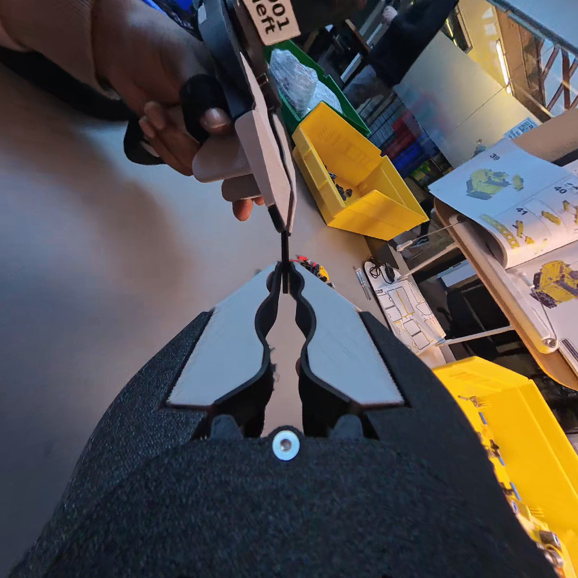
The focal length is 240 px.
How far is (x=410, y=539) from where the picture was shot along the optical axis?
0.04 m

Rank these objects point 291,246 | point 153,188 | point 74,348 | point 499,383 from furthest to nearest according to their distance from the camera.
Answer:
1. point 499,383
2. point 291,246
3. point 153,188
4. point 74,348

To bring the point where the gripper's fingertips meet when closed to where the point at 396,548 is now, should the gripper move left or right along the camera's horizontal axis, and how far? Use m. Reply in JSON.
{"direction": "right", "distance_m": 0.017}

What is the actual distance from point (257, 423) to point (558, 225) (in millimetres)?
414

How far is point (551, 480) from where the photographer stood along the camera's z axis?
1.242 feet

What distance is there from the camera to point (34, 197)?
16.8cm

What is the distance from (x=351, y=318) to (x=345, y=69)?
5337 mm

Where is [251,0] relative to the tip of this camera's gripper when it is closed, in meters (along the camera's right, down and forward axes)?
(-0.025, -0.181, 0.011)

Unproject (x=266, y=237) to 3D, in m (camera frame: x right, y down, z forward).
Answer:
(-0.029, -0.067, 0.313)

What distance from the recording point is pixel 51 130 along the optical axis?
0.20 m

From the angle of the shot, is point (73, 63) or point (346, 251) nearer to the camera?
point (73, 63)

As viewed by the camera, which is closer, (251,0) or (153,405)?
(153,405)

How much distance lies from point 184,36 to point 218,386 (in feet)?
0.70

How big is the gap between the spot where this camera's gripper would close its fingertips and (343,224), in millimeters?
337

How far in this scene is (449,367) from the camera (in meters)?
0.30

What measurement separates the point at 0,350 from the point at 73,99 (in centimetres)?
22.7

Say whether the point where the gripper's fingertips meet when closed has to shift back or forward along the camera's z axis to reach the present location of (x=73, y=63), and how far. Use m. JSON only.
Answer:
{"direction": "forward", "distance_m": 0.023}

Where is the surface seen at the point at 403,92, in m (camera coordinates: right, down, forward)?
(2.081, -3.554, 4.394)

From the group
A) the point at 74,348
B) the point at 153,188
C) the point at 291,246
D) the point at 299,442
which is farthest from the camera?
the point at 291,246

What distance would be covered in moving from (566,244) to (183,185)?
478 mm

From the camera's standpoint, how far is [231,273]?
248mm

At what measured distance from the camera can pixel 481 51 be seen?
3.80 metres

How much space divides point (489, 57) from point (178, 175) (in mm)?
5843

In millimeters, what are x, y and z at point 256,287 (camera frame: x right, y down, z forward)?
(-15, -1, 110)

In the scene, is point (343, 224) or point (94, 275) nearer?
point (94, 275)

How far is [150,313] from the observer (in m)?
0.18

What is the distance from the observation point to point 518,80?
11.491 feet
